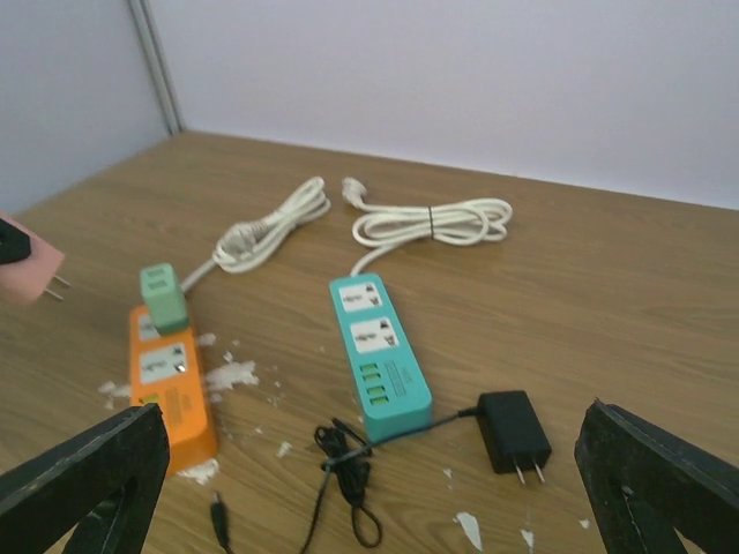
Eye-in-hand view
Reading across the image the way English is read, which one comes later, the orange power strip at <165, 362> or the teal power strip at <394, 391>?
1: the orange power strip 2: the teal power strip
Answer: 2
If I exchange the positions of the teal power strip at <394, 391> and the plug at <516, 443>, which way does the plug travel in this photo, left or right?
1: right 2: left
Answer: 2
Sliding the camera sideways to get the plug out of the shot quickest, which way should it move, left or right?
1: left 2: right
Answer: 1
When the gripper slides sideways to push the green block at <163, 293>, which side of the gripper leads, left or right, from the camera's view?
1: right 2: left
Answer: 2
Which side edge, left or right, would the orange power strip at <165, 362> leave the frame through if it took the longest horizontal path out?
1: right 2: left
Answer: 1
